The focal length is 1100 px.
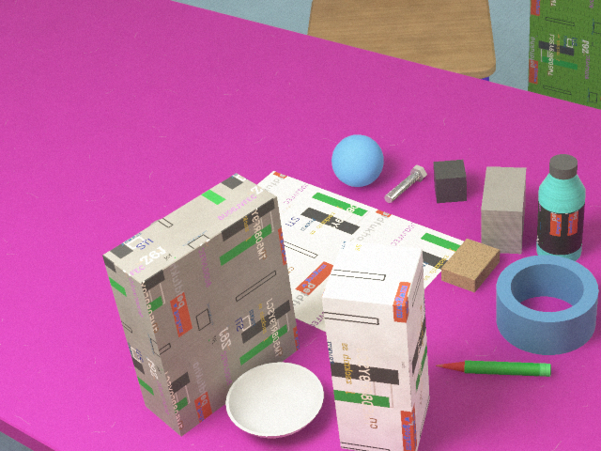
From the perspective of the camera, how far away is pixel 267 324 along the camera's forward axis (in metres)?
1.140

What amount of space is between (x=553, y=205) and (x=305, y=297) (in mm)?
297

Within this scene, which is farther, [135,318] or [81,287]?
[81,287]

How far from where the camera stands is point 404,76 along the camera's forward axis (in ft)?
5.298

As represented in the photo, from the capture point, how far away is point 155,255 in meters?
1.016

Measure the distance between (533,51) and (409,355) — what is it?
6.089 ft

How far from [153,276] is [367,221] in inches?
16.80

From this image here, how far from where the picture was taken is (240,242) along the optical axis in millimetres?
1059

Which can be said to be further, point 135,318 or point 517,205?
point 517,205

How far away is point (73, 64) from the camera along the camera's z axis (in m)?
1.750

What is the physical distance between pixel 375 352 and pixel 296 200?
0.454 m

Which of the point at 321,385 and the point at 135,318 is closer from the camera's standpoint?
the point at 135,318

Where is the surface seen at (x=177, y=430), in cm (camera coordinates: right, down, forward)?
(-12.6, 20.9, 111.8)

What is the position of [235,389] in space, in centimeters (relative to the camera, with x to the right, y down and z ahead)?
(-6.7, 16.9, 113.1)

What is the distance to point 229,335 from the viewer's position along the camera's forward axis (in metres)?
1.105

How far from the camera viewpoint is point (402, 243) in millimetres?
1318

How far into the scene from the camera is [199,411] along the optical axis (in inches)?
44.11
